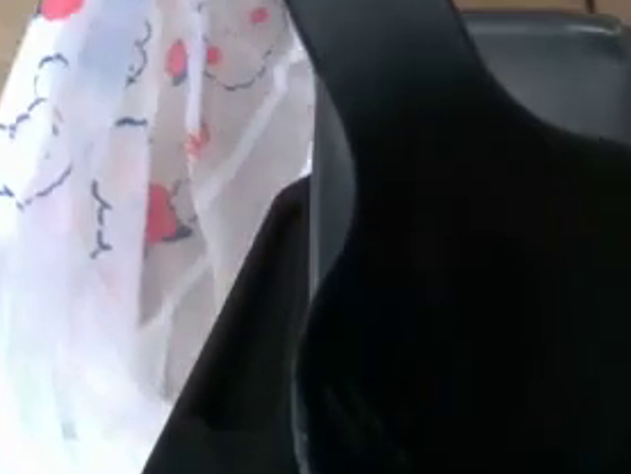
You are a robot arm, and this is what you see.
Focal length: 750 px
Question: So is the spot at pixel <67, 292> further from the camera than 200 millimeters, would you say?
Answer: Yes

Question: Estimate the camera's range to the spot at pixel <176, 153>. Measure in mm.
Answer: It's 444 millimeters away.

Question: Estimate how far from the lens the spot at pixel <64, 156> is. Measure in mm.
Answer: It's about 374 millimeters away.

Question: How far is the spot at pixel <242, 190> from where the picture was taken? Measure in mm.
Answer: Its depth is about 432 millimeters.

